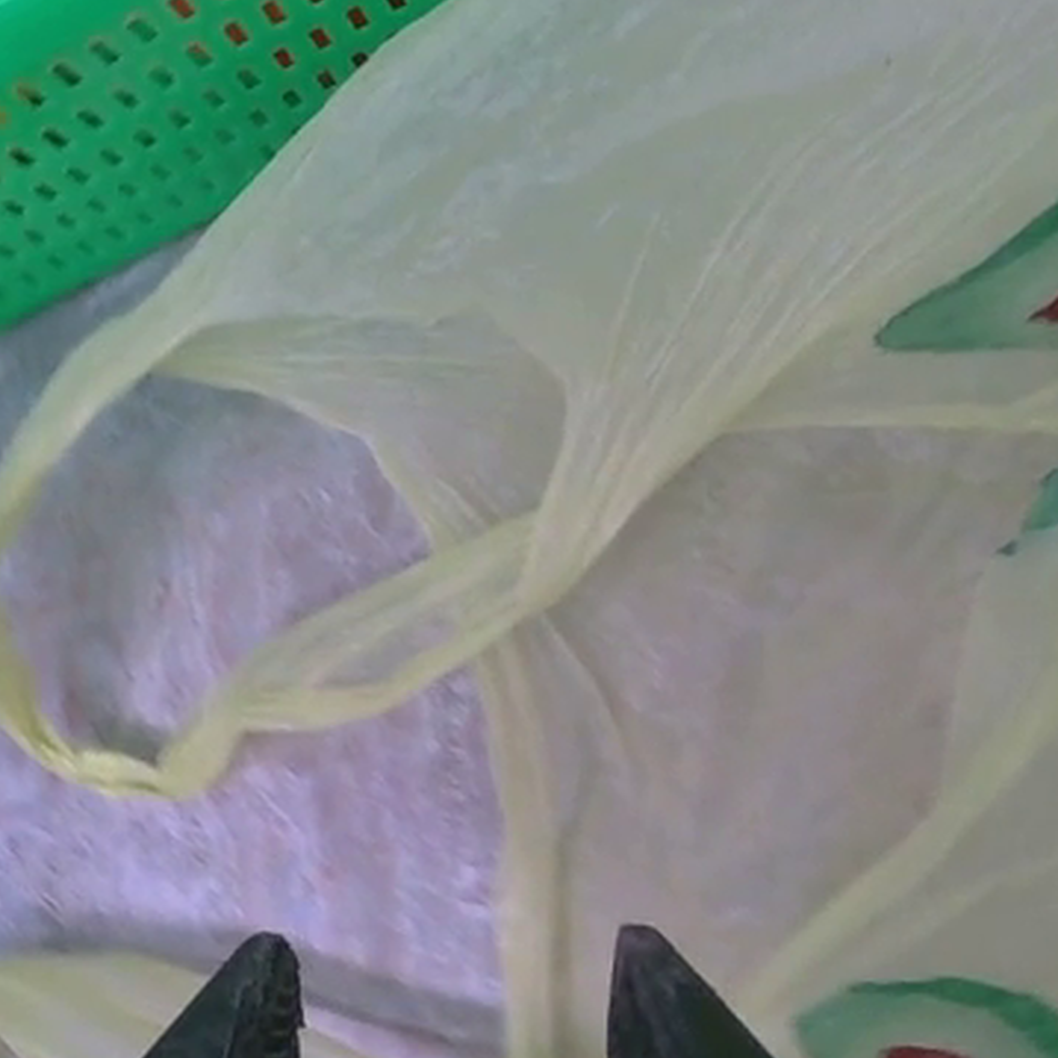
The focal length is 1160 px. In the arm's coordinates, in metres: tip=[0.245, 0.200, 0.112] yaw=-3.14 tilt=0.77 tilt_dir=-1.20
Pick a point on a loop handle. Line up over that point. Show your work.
Loop handle: pixel (213, 720)
Spot straight below the gripper: (663, 934)
Gap right in the image ≈ -0.086 m
Gap up in the image ≈ 0.039 m
Image right, in the arm's axes = (cos(yaw), sin(yaw)) = (cos(-3.14), sin(-3.14)) = (-1.000, -0.002)
Image up, in the arm's axes = (-sin(yaw), cos(yaw)) = (0.002, -1.000)
Move = gap right * image right + gap up * image up = -0.086 * (-1.000, -0.002) + 0.039 * (0.002, -1.000) = (0.086, -0.039) m
New position = tip + move = (0.245, 0.200) + (0.086, -0.039) = (0.331, 0.161) m
Length of the move = sqrt(0.086^2 + (-0.039)^2) = 0.094 m
Already lined up (within 0.02 m)? 0.094 >= 0.02, so no
